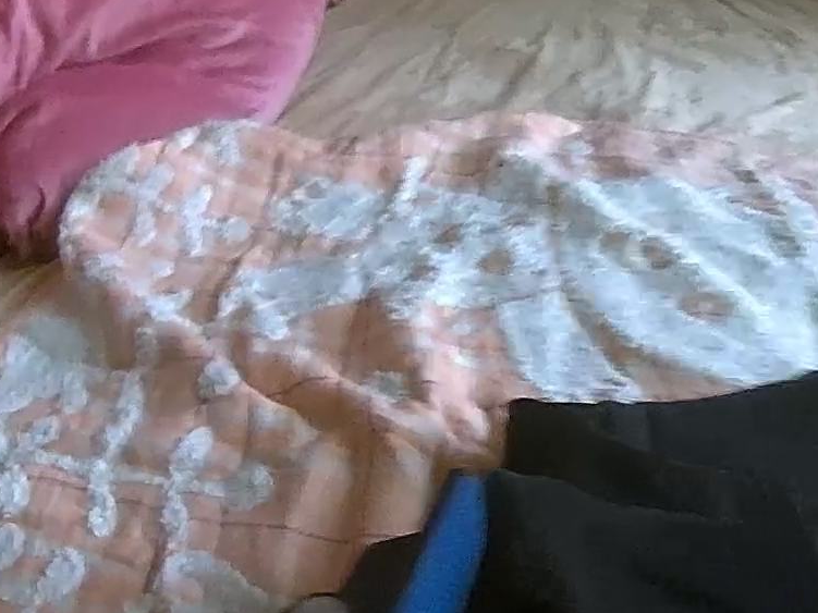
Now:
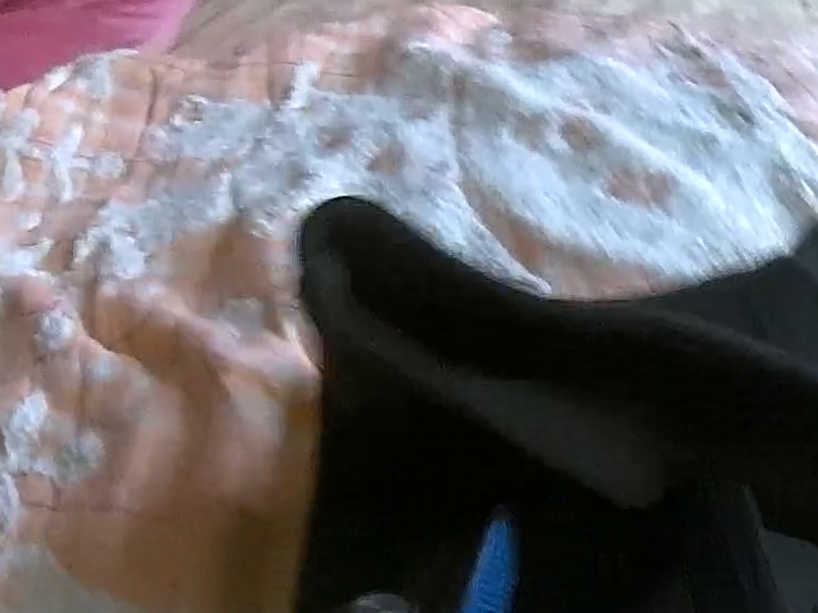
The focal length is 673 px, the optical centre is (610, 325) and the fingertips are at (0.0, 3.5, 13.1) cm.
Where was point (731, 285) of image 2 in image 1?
[774, 394]
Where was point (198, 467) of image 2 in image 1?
[365, 505]
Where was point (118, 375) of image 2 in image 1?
[282, 422]
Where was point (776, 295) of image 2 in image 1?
[808, 405]
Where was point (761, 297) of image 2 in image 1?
[797, 406]
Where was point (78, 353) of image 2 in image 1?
[245, 400]
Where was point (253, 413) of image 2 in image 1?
[412, 467]
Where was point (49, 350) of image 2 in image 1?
[215, 394]
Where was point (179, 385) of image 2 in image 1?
[342, 438]
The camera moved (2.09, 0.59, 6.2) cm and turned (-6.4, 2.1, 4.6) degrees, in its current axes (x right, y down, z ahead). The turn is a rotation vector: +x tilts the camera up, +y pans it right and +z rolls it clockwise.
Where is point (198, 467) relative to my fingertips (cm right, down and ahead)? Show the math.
Same point in image 1: (365, 505)
Lens distortion: too large to triangulate
Depth ≈ 14.6 cm
Right of the camera ≈ -10.6 cm
Down from the camera ≈ 3.7 cm
From the fingertips = (right, down, depth) - fingertips = (-10.6, 3.7, 14.6) - (0.0, 3.5, 13.1) = (-10.6, 0.2, 1.5) cm
Between the fingers? no
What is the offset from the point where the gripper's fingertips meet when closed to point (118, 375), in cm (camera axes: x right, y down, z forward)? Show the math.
Same point in image 1: (282, 422)
Lens distortion: too large to triangulate
Depth ≈ 16.1 cm
Right of the camera ≈ -14.7 cm
Down from the camera ≈ 1.5 cm
From the fingertips = (right, down, depth) - fingertips = (-14.7, 1.5, 16.1) - (0.0, 3.5, 13.1) = (-14.7, -2.0, 3.0) cm
Between the fingers? no
